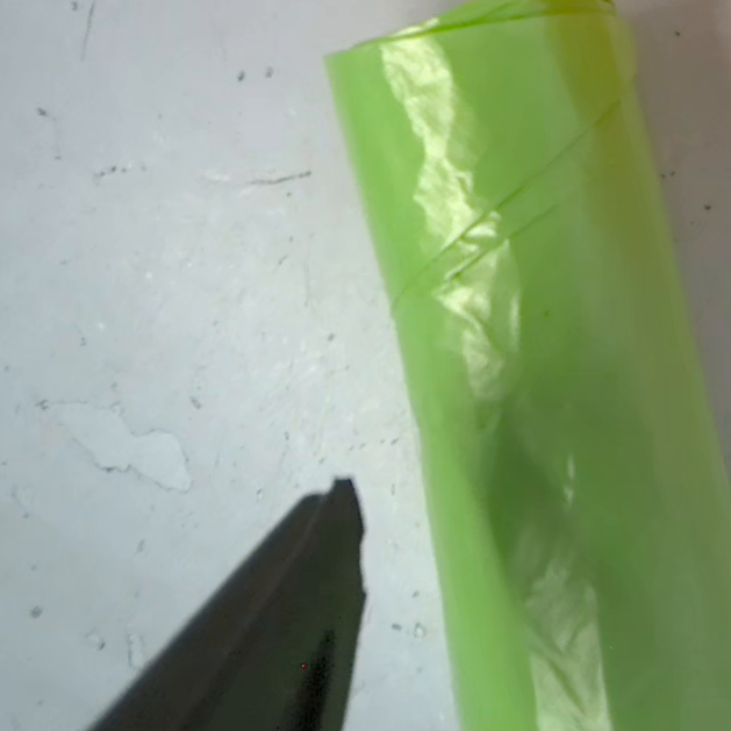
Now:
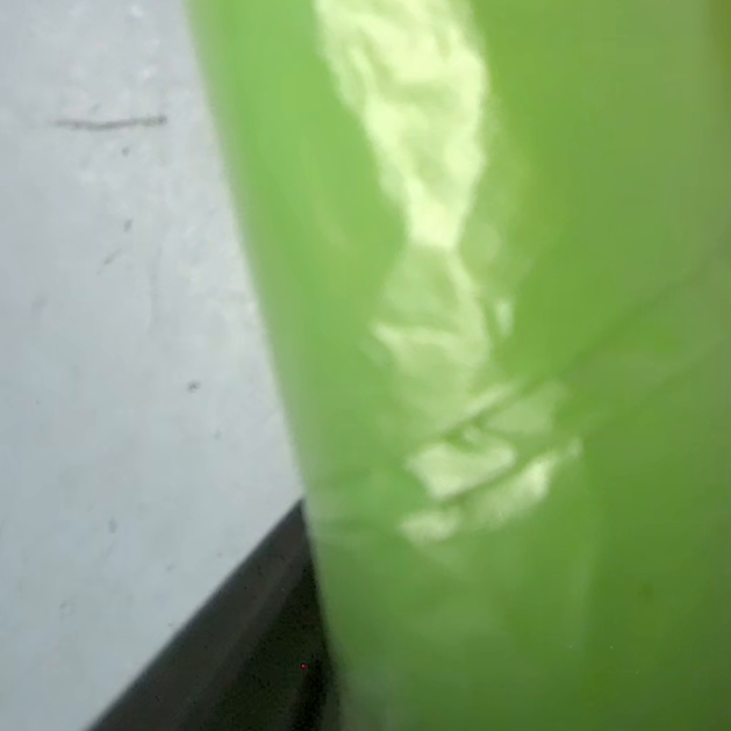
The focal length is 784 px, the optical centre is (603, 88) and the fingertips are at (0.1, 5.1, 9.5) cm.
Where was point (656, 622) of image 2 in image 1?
[553, 330]
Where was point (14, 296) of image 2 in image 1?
[229, 290]
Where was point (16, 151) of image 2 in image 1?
[230, 201]
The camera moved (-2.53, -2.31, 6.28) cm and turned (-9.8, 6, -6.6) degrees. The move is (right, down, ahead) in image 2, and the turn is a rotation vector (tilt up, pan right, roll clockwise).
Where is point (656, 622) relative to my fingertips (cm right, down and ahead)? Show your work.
In image 1: (553, 330)
Lens distortion: small
Without the rotation = (553, 330) rotated by (9.8, -6, 6.6) degrees = (454, 180)
Disparity in y = 180 - 622 = -442 px
Pixels from centre = 180 - 88 = 92 px
Depth = (focal length * move down - pixels from centre * move ahead) / disparity = (784 * (-2.31) - 92 * 6.28) / (-442) = (-1811.04 - 577.76) / (-442) = -2388.8 / (-442) = 5.4 cm
Right of the camera ~ 0.4 cm
Down from the camera ~ 3.4 cm
From the fingertips = (right, down, depth) - fingertips = (0.4, 3.4, 5.4) - (0.1, 5.1, 9.5) = (0.3, -1.7, -4.1) cm
Between the fingers? no
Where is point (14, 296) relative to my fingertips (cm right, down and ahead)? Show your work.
In image 1: (229, 290)
Lens distortion: small
Without the rotation = (229, 290) rotated by (9.8, -6, 6.6) degrees = (119, 109)
Disparity in y = 109 - 296 = -187 px
Pixels from centre = 109 - 88 = 21 px
Depth = (focal length * move down - pixels from centre * move ahead) / disparity = (784 * (-2.31) - 21 * 6.28) / (-187) = (-1811.04 - 131.88) / (-187) = -1942.92 / (-187) = 10.4 cm
Right of the camera ~ -7.8 cm
Down from the camera ~ 2.6 cm
From the fingertips = (right, down, depth) - fingertips = (-7.8, 2.6, 10.4) - (0.1, 5.1, 9.5) = (-7.9, -2.5, 0.9) cm
Between the fingers? no
